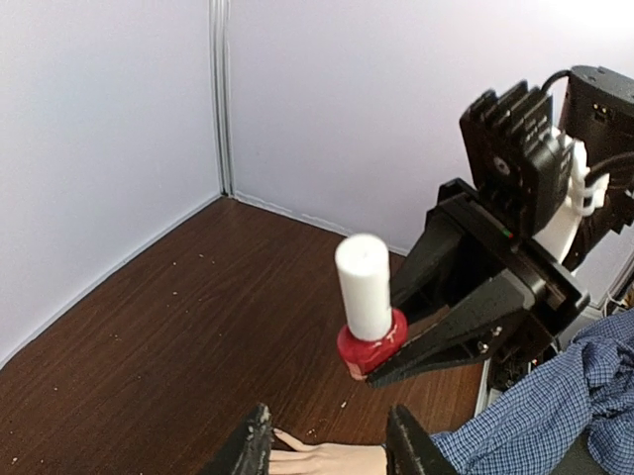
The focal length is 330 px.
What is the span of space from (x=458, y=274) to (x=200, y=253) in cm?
59.7

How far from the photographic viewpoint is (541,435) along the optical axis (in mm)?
340

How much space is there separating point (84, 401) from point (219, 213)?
53.5cm

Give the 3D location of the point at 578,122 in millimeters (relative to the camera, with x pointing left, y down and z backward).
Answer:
(-137, -68, -138)

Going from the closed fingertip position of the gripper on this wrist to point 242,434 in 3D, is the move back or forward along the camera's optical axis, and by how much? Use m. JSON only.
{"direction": "back", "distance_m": 0.019}

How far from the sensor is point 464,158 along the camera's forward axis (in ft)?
1.899

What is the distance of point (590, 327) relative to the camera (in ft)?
1.606

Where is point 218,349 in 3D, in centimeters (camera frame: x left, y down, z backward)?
(16.7, 15.8, -48.3)

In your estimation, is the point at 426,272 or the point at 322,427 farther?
the point at 322,427

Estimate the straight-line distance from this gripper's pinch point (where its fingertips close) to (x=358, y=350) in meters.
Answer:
0.044

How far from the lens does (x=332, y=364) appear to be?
48.0cm

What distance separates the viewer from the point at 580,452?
1.107 feet

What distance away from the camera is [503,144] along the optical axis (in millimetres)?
88

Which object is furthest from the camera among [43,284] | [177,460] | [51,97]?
[43,284]

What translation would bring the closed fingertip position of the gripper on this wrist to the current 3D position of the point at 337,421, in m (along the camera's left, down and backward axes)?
(-0.014, 0.179, -0.313)

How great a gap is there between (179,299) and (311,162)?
1.352 feet

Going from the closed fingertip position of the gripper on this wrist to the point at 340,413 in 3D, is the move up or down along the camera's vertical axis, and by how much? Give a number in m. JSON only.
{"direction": "down", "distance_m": 0.172}

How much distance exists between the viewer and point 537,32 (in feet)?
1.304

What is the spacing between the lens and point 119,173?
578mm

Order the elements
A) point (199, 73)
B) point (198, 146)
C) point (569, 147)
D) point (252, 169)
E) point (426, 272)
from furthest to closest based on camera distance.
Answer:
point (252, 169)
point (198, 146)
point (199, 73)
point (426, 272)
point (569, 147)

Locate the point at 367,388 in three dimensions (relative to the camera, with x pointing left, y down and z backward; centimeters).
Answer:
(-5.9, 20.3, -45.0)

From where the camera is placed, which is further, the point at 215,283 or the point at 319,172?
the point at 319,172

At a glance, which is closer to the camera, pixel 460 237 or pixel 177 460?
pixel 460 237

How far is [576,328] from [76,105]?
1.042 metres

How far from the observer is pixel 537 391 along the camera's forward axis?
39.3 cm

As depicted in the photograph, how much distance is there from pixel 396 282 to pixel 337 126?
0.583m

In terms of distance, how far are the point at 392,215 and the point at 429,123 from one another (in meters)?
0.218
